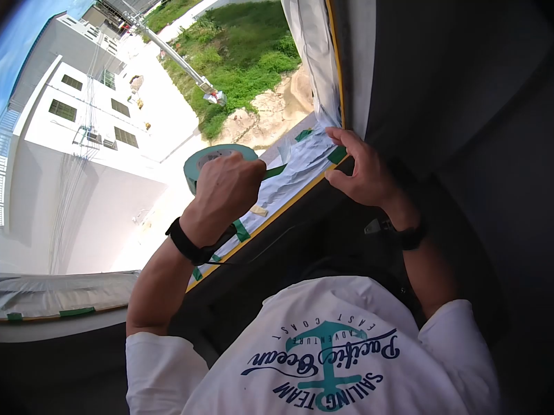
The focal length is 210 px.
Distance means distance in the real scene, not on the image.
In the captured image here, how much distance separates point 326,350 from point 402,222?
0.660 ft

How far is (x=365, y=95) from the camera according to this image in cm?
37.5

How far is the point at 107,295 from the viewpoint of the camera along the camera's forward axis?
530 mm

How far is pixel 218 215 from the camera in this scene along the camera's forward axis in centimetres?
25.7

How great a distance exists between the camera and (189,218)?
0.255 metres

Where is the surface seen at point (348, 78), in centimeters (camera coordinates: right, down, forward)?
(15.0, -27.0, 37.0)

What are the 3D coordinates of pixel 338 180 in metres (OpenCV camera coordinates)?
(0.084, -0.036, 0.282)

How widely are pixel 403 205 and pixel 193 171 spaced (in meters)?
0.325

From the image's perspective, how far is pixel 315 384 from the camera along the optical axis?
0.549 ft

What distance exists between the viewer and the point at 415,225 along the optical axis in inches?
10.09

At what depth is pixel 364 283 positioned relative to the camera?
1.209 ft

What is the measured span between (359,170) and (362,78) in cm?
21.5

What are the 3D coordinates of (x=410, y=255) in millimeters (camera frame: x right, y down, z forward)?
(228, 82, 307)

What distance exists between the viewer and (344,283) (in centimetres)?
37.7

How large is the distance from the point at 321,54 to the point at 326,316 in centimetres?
46.0

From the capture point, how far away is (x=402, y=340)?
0.197 m
